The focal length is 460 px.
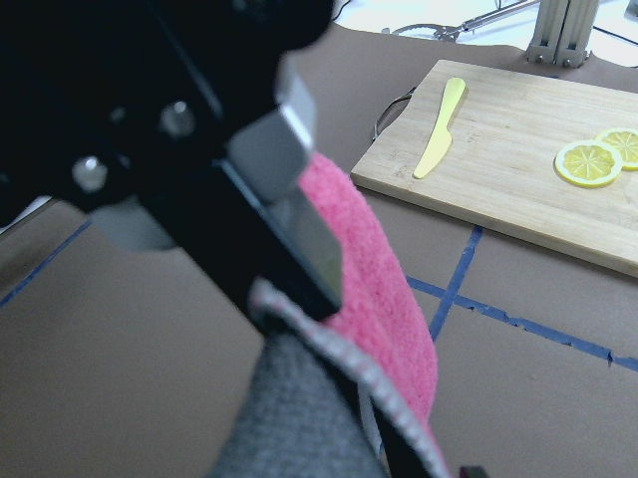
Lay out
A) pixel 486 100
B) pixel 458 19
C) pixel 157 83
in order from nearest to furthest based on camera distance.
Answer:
1. pixel 157 83
2. pixel 486 100
3. pixel 458 19

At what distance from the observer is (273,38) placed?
0.215 feet

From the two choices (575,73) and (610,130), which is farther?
(575,73)

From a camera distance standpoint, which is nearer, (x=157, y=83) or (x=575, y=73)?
(x=157, y=83)

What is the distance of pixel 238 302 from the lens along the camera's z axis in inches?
3.41

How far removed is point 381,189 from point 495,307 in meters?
0.17

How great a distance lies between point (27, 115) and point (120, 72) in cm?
1.5

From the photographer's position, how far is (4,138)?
0.07 metres

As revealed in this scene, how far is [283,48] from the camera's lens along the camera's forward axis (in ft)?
0.22

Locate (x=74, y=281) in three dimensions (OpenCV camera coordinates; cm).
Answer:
(-25.4, 4.5, 47.6)

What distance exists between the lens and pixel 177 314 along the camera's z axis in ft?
1.41

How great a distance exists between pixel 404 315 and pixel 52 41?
0.12 m

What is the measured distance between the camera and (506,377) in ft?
1.14

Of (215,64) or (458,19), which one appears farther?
(458,19)

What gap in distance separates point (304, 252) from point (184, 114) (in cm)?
3.2

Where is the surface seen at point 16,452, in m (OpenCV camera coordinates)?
(-0.243, 0.172, 0.366)

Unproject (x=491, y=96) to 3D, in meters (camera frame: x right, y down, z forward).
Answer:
(0.203, -0.167, 0.544)

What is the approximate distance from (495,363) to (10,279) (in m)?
0.49

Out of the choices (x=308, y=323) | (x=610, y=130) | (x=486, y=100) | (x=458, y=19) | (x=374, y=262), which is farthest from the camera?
(x=458, y=19)

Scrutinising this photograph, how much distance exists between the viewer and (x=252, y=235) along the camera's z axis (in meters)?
0.08

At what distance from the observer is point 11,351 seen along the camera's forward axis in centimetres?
43.1

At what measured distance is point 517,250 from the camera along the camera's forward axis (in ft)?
1.38
